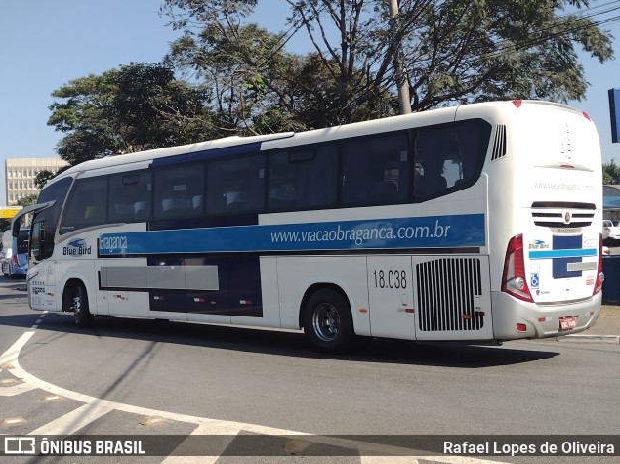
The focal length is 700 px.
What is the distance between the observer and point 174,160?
13826 mm

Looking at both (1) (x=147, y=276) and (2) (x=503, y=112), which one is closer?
(2) (x=503, y=112)

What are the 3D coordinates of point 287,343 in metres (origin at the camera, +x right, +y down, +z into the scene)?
(-0.42, 2.06, 13.02)

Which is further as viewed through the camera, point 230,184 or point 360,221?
point 230,184

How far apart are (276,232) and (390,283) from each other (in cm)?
239

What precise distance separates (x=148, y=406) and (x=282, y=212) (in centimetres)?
466

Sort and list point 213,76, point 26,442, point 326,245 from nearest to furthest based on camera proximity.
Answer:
point 26,442 → point 326,245 → point 213,76

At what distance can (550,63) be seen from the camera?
19036 millimetres

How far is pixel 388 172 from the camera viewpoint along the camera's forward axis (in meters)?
10.4

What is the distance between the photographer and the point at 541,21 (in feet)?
61.3

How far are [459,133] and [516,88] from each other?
10.4 meters

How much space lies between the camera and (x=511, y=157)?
9.18m

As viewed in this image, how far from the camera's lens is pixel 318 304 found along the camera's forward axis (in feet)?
37.5

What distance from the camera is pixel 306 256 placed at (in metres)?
11.5

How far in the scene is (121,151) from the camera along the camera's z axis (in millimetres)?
33244

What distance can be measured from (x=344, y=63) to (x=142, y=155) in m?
8.61

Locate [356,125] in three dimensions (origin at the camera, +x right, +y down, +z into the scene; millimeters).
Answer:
(732, -1663, 10993)

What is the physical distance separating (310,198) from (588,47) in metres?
11.7

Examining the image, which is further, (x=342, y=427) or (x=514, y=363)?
(x=514, y=363)

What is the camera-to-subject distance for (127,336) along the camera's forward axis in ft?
49.1

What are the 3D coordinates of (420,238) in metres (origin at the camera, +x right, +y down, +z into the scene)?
(1.56, 0.10, 9.95)

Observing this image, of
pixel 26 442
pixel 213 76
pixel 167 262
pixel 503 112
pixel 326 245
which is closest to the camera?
pixel 26 442

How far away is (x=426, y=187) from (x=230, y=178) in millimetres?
4117
